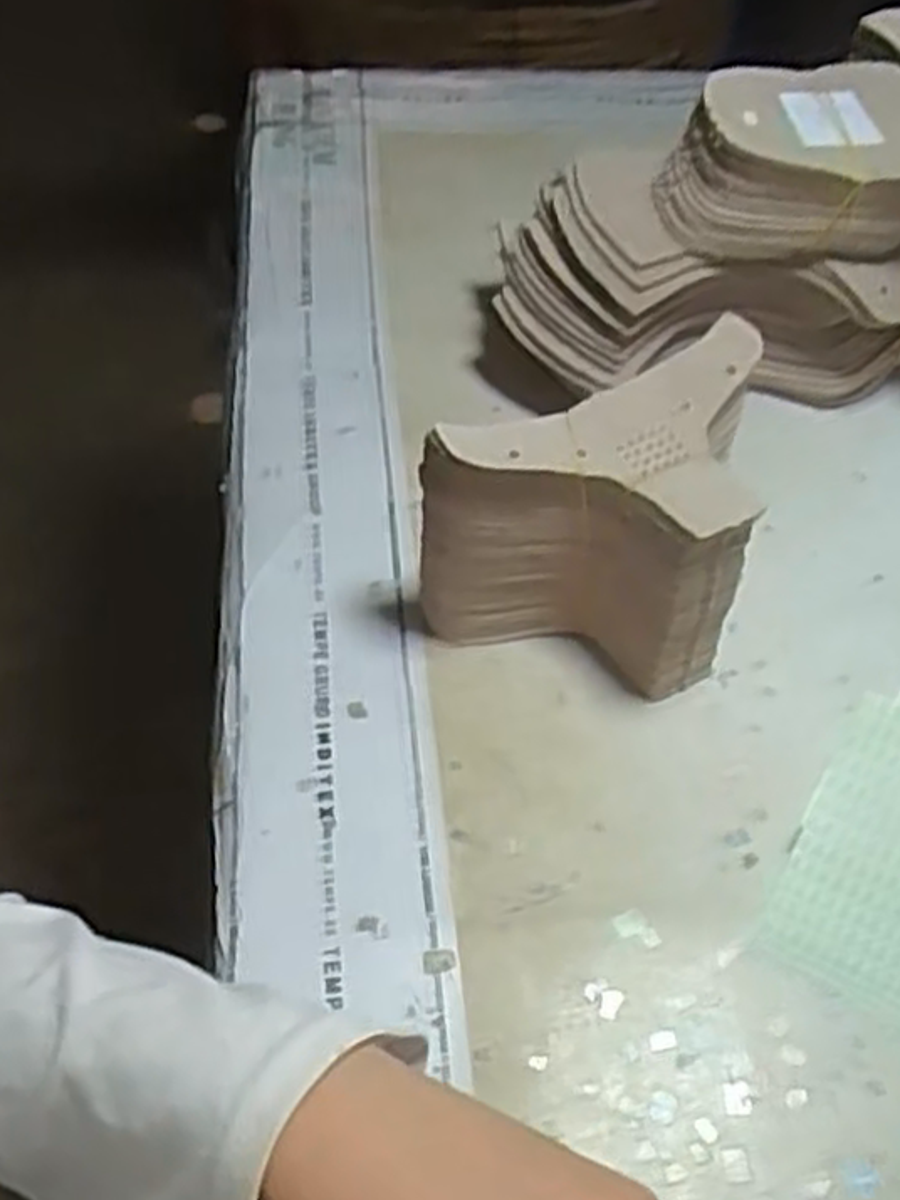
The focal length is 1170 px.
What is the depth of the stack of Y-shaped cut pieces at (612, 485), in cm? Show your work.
Edge pixels: (669, 357), (669, 697)
Real span: about 12.3 cm
Span in pixels = 697 - 357 = 340 px
Distance from the camera = focal length * real span / span in pixels = 1170 * 12.3 / 340 = 42.3 cm
